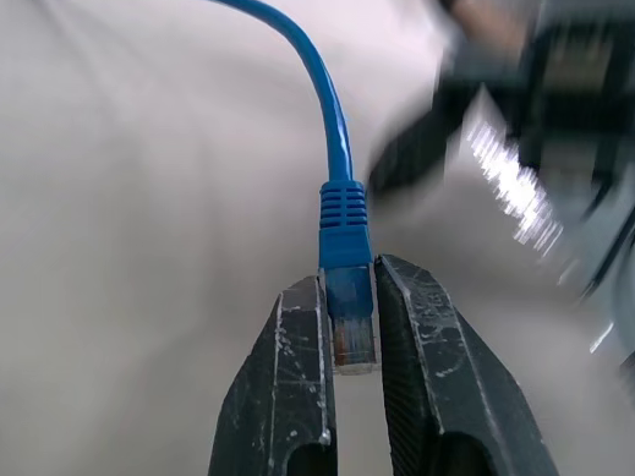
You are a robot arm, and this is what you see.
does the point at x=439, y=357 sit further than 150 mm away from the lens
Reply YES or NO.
NO.
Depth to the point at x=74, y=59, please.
175 mm.
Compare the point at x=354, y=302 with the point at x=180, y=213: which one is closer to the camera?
The point at x=354, y=302.
